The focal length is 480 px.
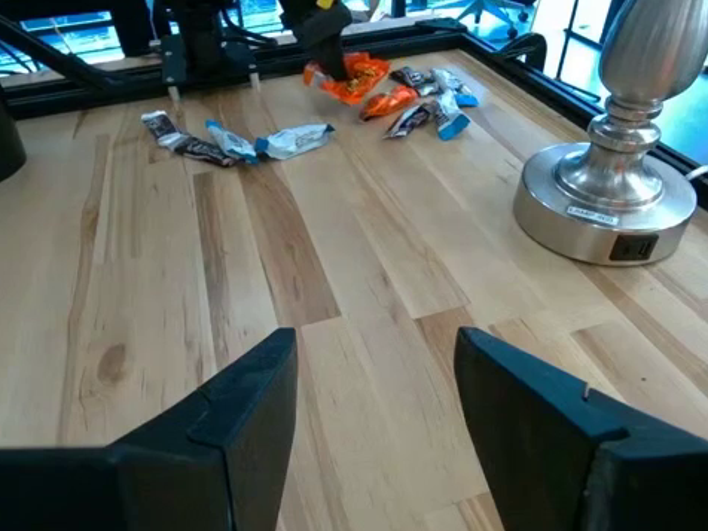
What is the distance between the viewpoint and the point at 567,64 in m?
2.906

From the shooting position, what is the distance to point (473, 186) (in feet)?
1.466

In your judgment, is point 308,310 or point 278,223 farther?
point 278,223

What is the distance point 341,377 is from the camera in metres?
0.295

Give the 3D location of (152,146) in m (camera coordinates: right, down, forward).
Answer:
(-0.224, -0.132, 0.526)

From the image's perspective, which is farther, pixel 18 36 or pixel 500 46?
pixel 500 46

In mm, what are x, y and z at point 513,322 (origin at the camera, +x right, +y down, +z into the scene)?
(106, 38, 325)

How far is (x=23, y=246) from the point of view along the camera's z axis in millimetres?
399

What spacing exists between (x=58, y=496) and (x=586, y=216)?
375 millimetres

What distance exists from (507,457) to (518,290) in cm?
28.0

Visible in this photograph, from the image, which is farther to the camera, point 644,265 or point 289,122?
point 289,122

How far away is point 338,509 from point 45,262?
1.020ft

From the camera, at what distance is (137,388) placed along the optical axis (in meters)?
0.292

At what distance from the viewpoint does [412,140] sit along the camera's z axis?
516 millimetres

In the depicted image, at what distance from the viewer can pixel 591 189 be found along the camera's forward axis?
0.365 metres

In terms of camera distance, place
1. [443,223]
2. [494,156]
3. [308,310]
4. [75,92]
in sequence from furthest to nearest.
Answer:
[75,92] > [494,156] > [443,223] > [308,310]

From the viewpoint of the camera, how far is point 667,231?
0.345 m

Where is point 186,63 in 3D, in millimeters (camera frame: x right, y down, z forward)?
(-223, -269, 630)

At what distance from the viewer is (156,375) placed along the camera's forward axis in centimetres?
29.9

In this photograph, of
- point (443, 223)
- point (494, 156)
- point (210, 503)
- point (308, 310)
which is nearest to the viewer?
point (210, 503)

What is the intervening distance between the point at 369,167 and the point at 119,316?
266mm

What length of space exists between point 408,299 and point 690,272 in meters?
0.207

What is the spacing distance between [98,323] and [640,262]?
391 millimetres
